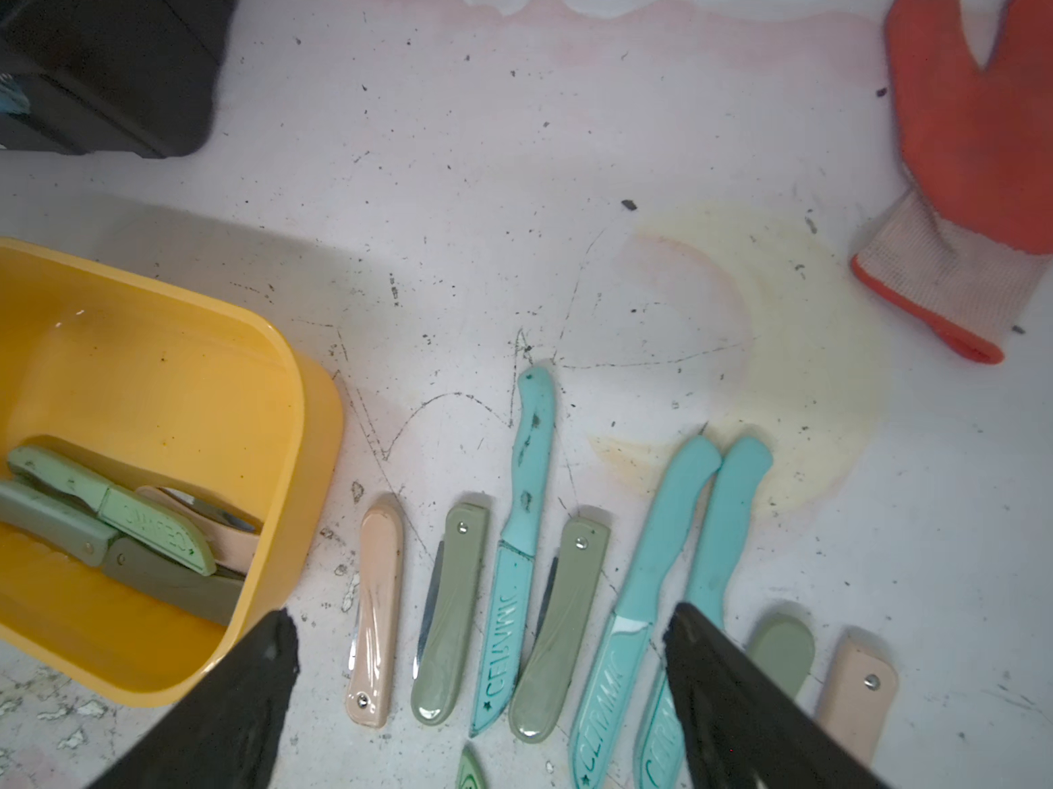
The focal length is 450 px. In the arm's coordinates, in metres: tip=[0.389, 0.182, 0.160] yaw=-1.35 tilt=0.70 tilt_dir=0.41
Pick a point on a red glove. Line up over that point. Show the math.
Red glove: pixel (1011, 119)
Going straight down, the gripper lands at: (518, 550)
Offset right in the picture ≈ 0.229 m
Offset up in the picture ≈ 0.184 m
Picture right, in the arm's axes = (cos(yaw), sin(yaw)) = (cos(-1.35), sin(-1.35)) = (0.219, -0.976)
Picture up, in the arm's axes = (-sin(yaw), cos(yaw)) = (0.976, 0.219)
Move = offset right * picture right + offset up * picture up = 0.229 * (0.219, -0.976) + 0.184 * (0.976, 0.219) = (0.230, -0.183) m
Goal = tip + move = (0.389, 0.182) + (0.230, -0.183) = (0.619, -0.001) m
Distance to move = sqrt(0.230^2 + (-0.183)^2) = 0.294 m
Lined up already (within 0.02 m)? 0.294 >= 0.02, so no
